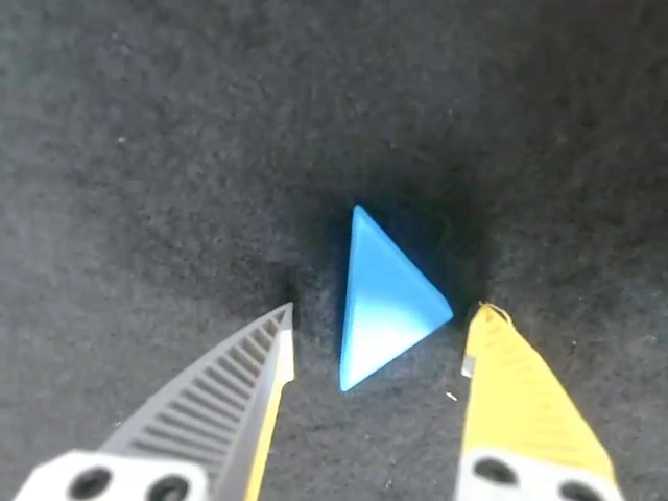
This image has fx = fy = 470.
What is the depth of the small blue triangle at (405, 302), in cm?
10.8
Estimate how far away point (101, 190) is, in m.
0.098
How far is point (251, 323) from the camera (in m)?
0.112
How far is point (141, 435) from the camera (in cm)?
8.0
